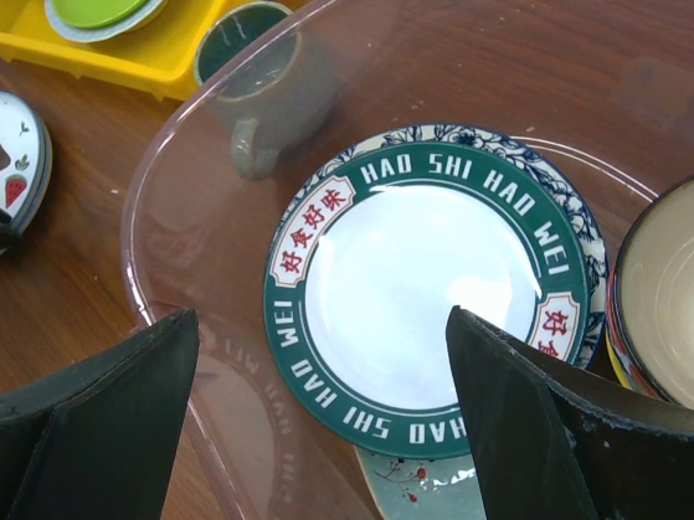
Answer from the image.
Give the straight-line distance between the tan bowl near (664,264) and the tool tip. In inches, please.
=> 7.0 inches
